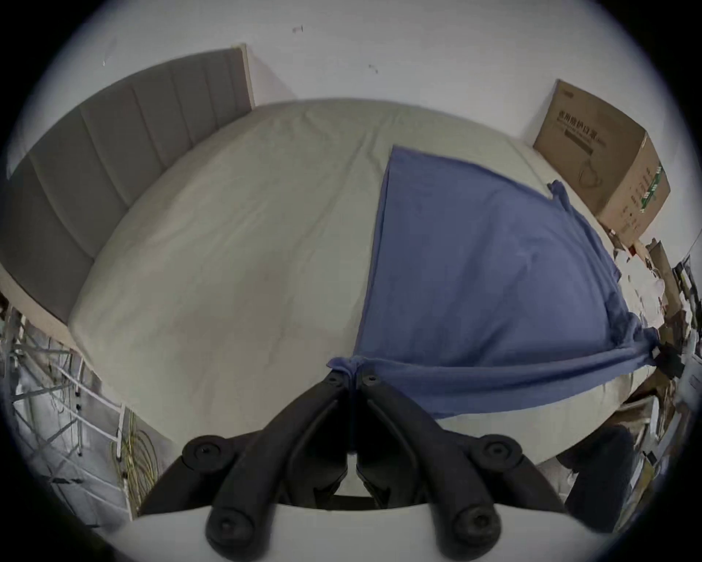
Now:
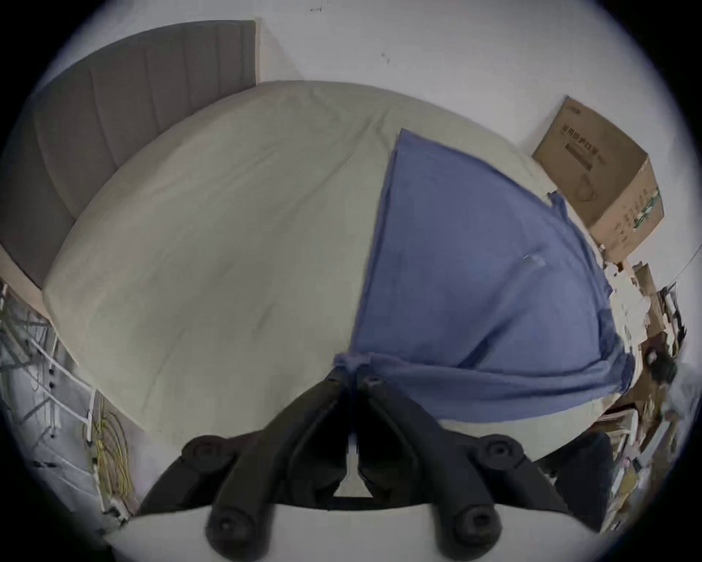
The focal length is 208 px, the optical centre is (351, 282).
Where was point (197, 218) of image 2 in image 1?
[209, 263]
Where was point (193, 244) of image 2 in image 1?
[208, 289]
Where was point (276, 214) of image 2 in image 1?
[278, 257]
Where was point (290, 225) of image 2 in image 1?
[291, 267]
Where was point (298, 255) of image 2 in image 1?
[300, 295]
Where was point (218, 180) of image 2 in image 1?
[223, 224]
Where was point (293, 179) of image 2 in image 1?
[290, 218]
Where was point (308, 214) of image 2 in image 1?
[307, 254]
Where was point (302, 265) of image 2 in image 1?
[304, 303]
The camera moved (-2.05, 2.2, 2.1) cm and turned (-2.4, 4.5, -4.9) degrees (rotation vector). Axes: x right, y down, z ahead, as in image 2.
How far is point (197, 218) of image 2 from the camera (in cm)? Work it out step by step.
In image 1: (209, 263)
Lens distortion: too large to triangulate
Depth ≈ 17.5 cm
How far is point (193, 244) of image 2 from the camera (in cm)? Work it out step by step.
In image 1: (208, 289)
Lens distortion: too large to triangulate
Depth ≈ 16.1 cm
